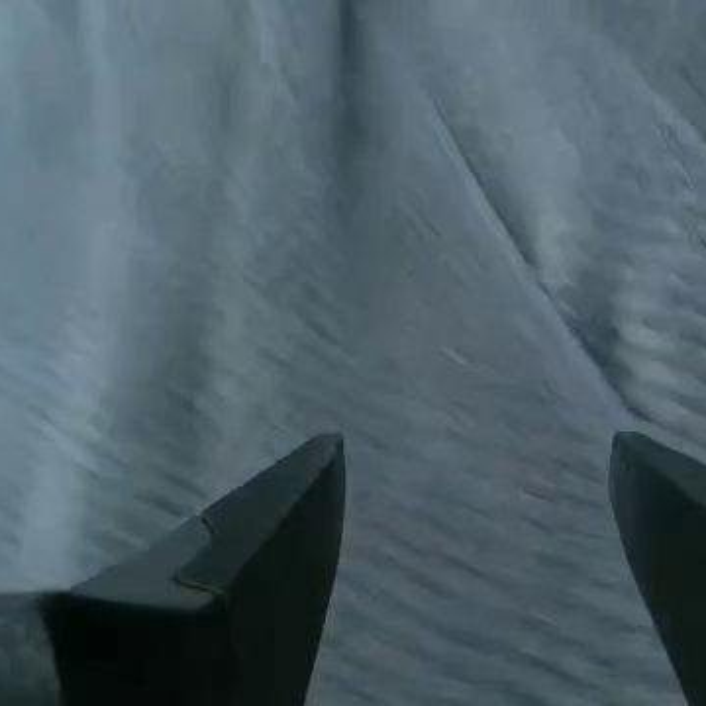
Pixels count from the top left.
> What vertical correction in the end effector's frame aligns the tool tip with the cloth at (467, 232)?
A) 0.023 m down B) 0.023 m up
B) 0.023 m up
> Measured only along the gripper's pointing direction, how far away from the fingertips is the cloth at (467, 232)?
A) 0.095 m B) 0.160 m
A) 0.095 m
